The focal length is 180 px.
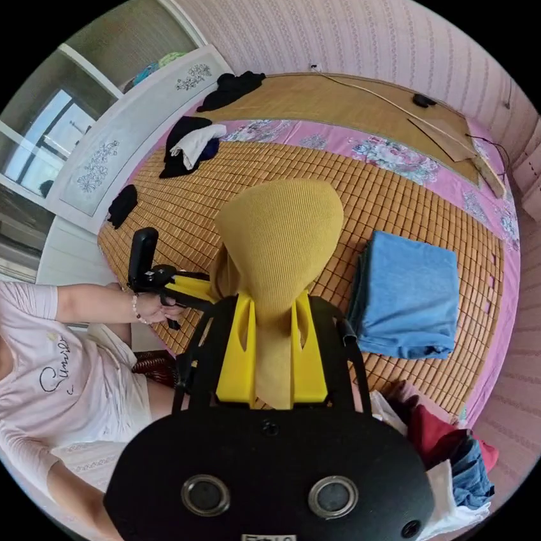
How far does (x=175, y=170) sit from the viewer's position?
2.351 feet

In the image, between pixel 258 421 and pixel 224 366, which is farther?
pixel 224 366

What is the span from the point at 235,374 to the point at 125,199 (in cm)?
117.1

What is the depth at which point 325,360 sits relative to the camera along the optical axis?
0.067 meters

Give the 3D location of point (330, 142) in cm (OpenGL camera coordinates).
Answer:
(19.9, 44.0, -50.3)

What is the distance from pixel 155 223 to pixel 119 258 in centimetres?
29.5

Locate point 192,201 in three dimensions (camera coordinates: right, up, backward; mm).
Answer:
(-291, 263, -610)

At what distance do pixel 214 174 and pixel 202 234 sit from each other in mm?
272

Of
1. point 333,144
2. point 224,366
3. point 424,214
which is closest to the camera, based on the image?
point 224,366

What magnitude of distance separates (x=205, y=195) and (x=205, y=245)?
219 millimetres

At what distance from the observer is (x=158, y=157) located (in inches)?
35.53

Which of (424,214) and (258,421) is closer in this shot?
(258,421)

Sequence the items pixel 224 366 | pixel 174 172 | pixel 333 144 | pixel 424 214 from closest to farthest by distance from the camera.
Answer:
pixel 224 366
pixel 424 214
pixel 333 144
pixel 174 172

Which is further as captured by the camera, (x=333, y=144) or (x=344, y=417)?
(x=333, y=144)

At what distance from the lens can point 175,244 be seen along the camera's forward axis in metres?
0.567

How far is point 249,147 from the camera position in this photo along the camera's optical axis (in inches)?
24.03

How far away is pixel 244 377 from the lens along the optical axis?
0.061m

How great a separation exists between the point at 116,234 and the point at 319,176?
3.549ft

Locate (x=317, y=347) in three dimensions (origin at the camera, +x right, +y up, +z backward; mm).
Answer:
(21, -34, -73)

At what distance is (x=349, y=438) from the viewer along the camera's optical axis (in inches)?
1.35

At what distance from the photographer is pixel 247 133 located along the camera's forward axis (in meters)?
0.653

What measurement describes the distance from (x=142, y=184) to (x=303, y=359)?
1.260 meters

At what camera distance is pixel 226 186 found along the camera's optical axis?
1.878 feet
